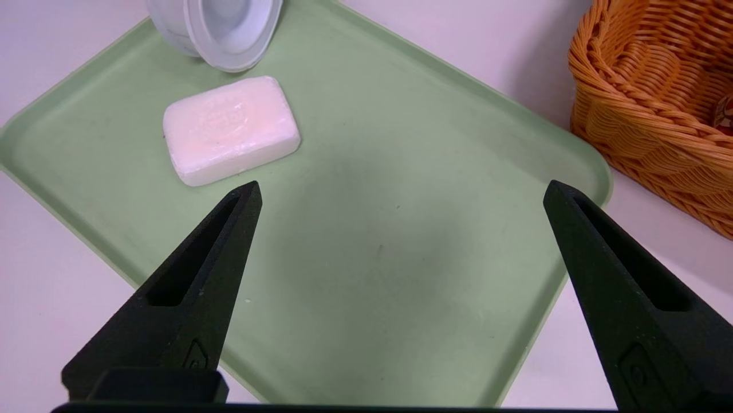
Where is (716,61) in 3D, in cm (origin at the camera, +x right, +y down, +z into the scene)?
(28.3, -12.0, 30.1)

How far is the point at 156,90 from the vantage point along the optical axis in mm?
295

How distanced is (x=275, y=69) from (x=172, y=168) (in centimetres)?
11.4

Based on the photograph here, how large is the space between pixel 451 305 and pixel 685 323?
0.174 m

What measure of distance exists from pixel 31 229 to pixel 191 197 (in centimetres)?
10.8

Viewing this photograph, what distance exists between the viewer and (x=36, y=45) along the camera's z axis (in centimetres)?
31.1

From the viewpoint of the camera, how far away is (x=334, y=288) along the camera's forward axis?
240 millimetres

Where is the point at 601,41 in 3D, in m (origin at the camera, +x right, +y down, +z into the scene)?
(0.133, -0.097, 0.212)

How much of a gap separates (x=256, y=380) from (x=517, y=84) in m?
0.294

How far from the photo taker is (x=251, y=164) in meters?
0.261

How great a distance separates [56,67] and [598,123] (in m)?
0.417

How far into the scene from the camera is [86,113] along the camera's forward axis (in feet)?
0.936

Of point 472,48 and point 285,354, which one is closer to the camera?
point 285,354

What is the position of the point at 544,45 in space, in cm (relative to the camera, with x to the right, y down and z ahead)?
(15.5, -14.4, 32.5)

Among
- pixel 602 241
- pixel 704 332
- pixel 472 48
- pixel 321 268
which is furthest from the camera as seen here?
pixel 472 48

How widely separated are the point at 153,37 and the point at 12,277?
210mm

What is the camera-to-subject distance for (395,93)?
0.300 m

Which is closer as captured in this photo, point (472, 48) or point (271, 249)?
point (271, 249)

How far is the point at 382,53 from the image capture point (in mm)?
315

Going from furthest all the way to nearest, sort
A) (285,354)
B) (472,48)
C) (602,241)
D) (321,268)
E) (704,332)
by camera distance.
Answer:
(472,48)
(321,268)
(285,354)
(602,241)
(704,332)

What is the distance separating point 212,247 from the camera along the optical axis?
0.088 meters

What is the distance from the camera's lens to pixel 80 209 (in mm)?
256

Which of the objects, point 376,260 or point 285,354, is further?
point 376,260
